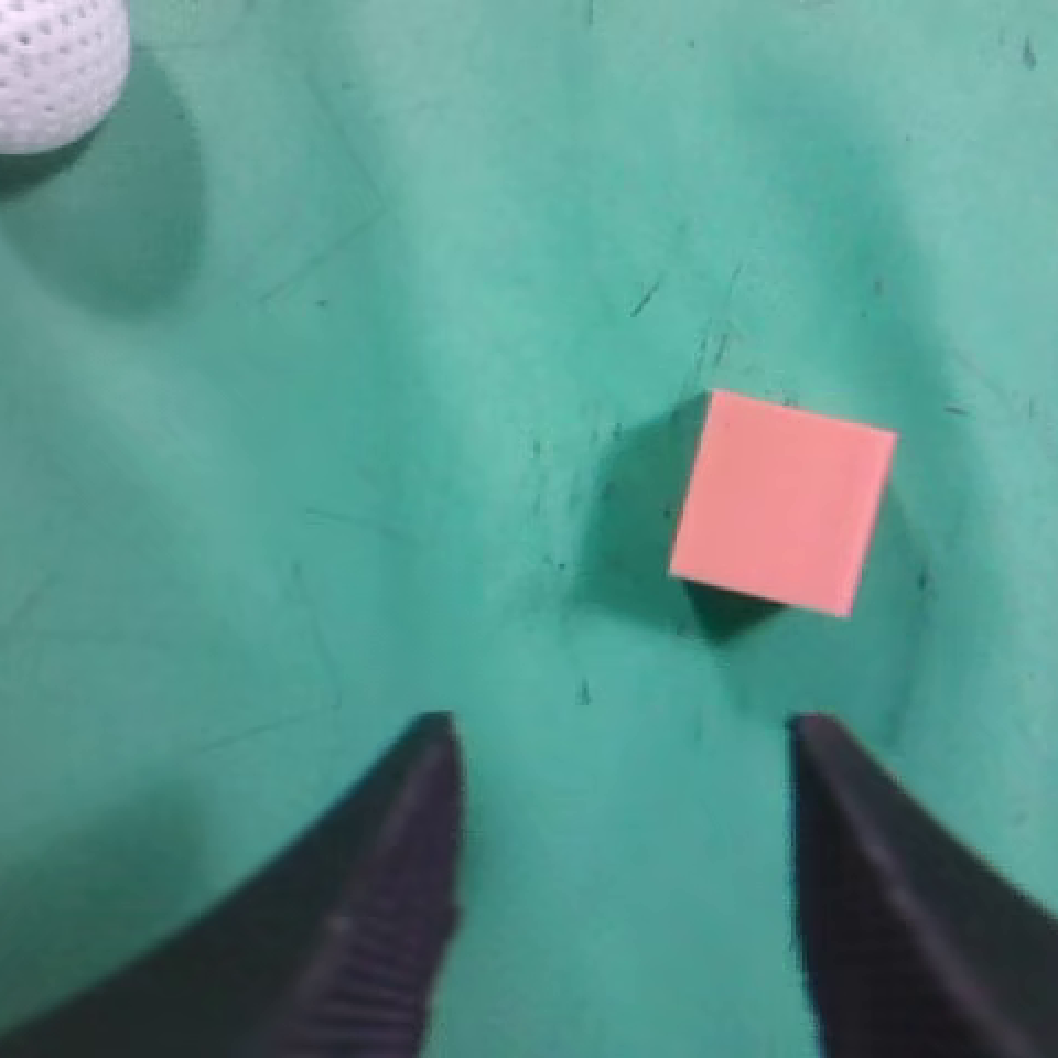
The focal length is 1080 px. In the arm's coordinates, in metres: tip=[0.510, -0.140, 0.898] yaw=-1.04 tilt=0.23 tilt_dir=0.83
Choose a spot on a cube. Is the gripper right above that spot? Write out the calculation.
Cube: at (783, 499)
Where the gripper would land: (639, 536)
Error right in the image ≈ 0.023 m
Error up in the image ≈ 0.013 m
Image right, in the arm's axes = (cos(yaw), sin(yaw)) = (cos(-1.04), sin(-1.04)) = (0.506, -0.862)
Image up, in the arm's axes = (-sin(yaw), cos(yaw)) = (0.862, 0.506)
Move = error right × image right + error up × image up = 0.023 × (0.506, -0.862) + 0.013 × (0.862, 0.506) = (0.023, -0.013) m
New position = tip + move = (0.510, -0.140) + (0.023, -0.013) = (0.533, -0.153) m
Distance to move = √(0.023² + (-0.013)²) = 0.026 m
Lined up (within 0.02 m)? 0.026 ≥ 0.02, so no
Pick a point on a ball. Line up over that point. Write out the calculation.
Ball: at (18, 67)
Where the gripper would land: (639, 536)
Error right in the image ≈ -0.096 m
Error up in the image ≈ 0.078 m
Image right, in the arm's axes = (cos(yaw), sin(yaw)) = (cos(-1.04), sin(-1.04)) = (0.506, -0.862)
Image up, in the arm's axes = (-sin(yaw), cos(yaw)) = (0.862, 0.506)
Move = error right × image right + error up × image up = -0.096 × (0.506, -0.862) + 0.078 × (0.862, 0.506) = (0.019, 0.122) m
New position = tip + move = (0.510, -0.140) + (0.019, 0.122) = (0.529, -0.018) m
Distance to move = √(0.019² + 0.122²) = 0.123 m
Already lined up (within 0.02 m)? 0.123 ≥ 0.02, so no
